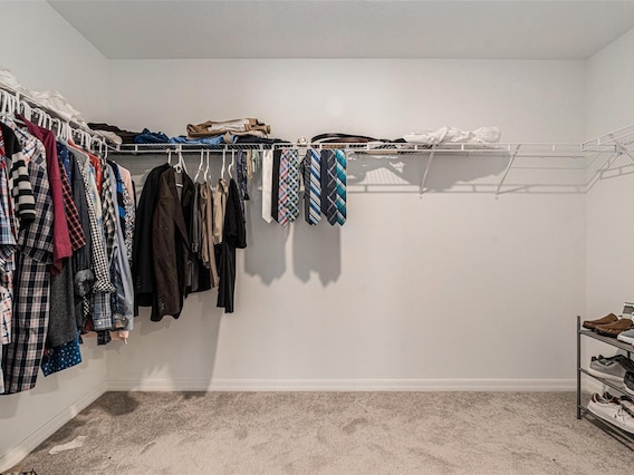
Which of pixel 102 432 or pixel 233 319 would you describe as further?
pixel 233 319

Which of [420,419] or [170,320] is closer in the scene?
[420,419]

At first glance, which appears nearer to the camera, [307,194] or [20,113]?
[20,113]

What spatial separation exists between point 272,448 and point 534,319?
6.81 feet

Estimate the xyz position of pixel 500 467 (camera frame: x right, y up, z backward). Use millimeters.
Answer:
(907, -1138, -1663)

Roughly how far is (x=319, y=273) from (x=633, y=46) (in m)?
2.58

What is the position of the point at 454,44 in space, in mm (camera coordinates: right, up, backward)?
(981, 1377, -2396)

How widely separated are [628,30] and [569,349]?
2.24m

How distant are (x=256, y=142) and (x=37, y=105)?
1152 millimetres

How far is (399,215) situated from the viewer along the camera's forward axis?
8.41 feet

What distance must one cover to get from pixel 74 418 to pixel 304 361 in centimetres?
150

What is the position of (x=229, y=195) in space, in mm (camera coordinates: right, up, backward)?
(-592, 284, -2297)

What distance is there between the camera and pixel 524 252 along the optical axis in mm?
2554

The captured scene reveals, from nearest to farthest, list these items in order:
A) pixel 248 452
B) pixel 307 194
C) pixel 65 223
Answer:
pixel 65 223
pixel 248 452
pixel 307 194

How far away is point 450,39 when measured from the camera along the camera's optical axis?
234 cm

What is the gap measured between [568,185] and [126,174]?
312 centimetres

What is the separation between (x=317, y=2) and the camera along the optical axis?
202cm

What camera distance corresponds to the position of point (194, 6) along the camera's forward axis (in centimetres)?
206

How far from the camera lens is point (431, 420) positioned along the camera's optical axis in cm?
208

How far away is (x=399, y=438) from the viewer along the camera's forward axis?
1894mm

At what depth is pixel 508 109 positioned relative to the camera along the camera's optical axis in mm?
2565

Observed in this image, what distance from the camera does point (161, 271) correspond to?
202 centimetres

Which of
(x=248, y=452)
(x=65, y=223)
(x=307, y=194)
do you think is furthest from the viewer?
(x=307, y=194)
